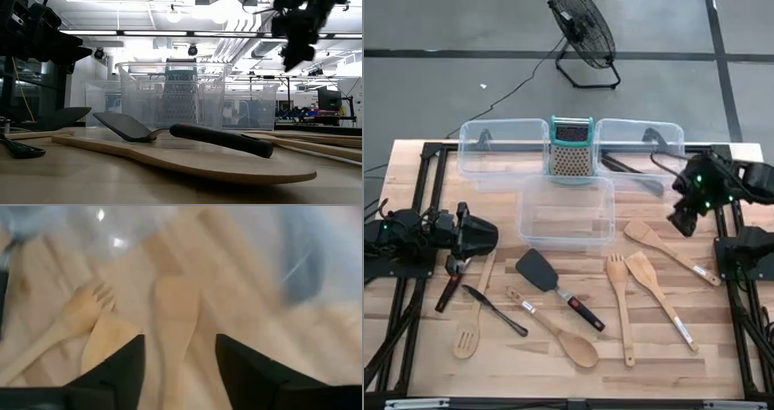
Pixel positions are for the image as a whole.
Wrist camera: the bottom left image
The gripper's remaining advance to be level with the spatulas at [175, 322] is 16.1 centimetres.
